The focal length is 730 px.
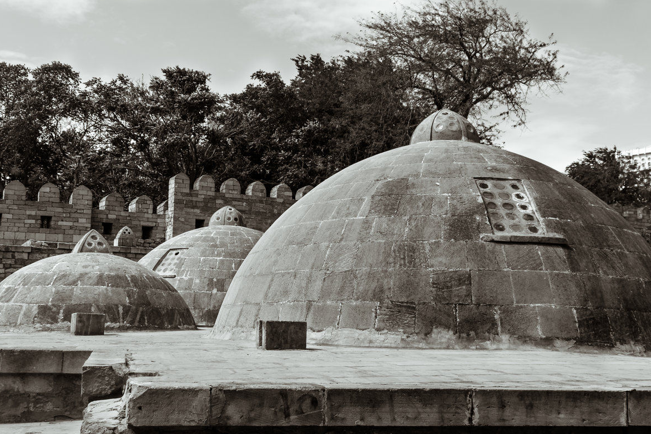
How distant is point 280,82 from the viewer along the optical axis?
4357cm

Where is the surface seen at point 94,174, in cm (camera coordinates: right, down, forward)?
(-1278, -235, 4065)

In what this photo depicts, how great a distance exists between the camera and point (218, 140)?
40898 mm

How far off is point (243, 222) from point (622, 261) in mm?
18557

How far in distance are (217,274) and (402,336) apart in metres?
14.0

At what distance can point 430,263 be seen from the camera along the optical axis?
9581 millimetres

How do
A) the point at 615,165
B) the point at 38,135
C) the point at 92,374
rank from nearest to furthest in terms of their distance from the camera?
1. the point at 92,374
2. the point at 38,135
3. the point at 615,165

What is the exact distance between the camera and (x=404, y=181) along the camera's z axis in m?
10.9

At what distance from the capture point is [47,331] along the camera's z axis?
562 inches

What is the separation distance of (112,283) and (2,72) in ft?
107

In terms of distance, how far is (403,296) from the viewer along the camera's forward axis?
9.44 metres

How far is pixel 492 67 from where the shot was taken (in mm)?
33544

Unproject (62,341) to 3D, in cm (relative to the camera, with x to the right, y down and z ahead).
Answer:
(-397, 187, 1108)

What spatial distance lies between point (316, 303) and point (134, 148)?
3301 cm

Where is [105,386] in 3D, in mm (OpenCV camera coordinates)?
(-1805, 1392, 6025)

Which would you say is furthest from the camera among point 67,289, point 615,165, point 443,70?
point 615,165

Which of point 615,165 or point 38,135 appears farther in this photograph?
point 615,165

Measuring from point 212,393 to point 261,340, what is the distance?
3883mm

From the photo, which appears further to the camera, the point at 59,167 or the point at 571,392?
the point at 59,167

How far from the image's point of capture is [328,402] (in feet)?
15.7

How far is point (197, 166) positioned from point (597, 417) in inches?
1471

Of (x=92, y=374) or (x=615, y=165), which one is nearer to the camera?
(x=92, y=374)

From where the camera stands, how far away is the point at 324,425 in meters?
4.81
